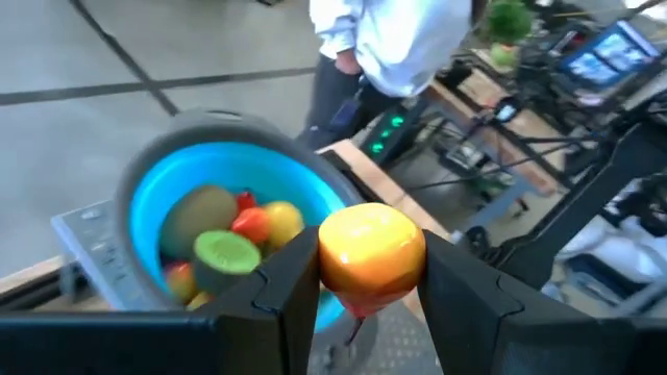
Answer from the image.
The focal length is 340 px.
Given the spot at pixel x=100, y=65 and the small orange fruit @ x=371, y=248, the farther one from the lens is the spot at pixel x=100, y=65.
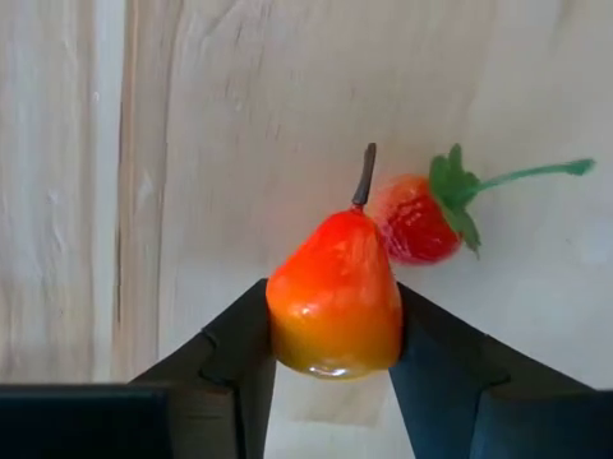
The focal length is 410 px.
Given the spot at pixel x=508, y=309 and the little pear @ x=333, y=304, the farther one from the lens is the spot at pixel x=508, y=309.
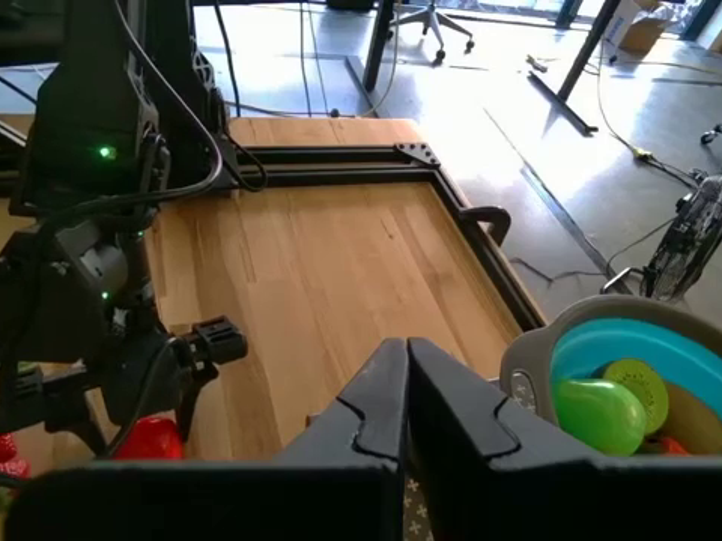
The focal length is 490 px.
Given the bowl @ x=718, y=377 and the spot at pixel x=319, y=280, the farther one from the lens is the spot at pixel x=319, y=280.
